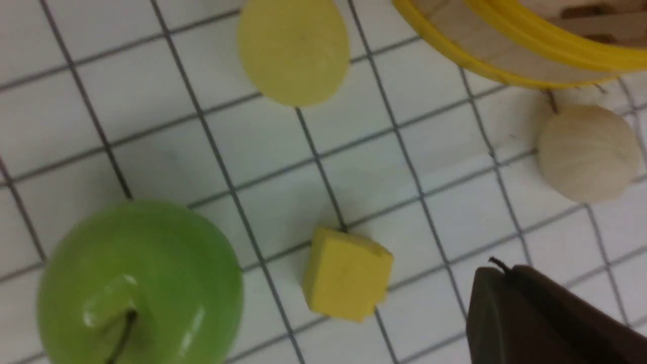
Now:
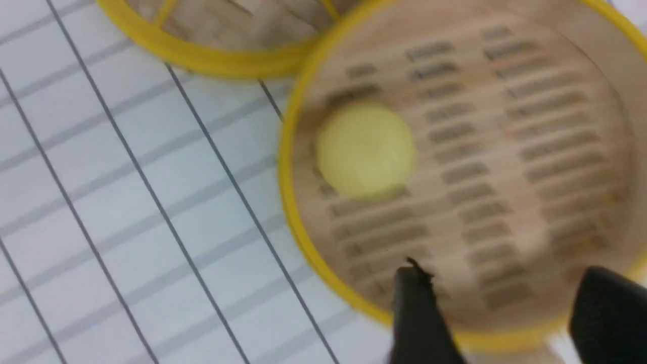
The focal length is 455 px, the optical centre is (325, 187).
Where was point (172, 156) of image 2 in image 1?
out of view
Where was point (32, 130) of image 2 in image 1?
out of view
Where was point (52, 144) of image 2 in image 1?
out of view
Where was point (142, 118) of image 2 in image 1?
out of view
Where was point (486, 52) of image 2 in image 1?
out of view
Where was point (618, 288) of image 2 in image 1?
on the gripper
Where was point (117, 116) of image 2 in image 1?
out of view
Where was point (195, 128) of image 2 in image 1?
out of view
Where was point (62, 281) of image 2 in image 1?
out of view
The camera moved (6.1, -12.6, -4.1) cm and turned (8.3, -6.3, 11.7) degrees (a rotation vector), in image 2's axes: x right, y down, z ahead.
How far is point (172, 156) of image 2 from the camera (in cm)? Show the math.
In image 1: out of view, so can't triangulate
Depth by eye ≈ 29.3 cm
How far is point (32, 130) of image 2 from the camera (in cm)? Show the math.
In image 1: out of view, so can't triangulate
Depth by eye ≈ 29.0 cm
